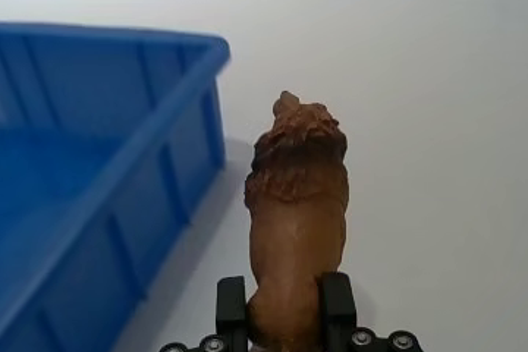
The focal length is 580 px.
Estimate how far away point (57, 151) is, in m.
0.35
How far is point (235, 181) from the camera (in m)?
0.32
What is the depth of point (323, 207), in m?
0.17
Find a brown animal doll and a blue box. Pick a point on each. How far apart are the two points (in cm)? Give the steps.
Brown animal doll: at (297, 181), depth ≈ 17.3 cm
Blue box: at (24, 167), depth ≈ 33.9 cm
Difference across the image ≈ 15.2 cm
Depth difference = 33.9 - 17.3 = 16.6 cm
Straight-line distance = √(difference across the image² + depth difference²) = √(15.2² + 16.6²) = 22.5 cm
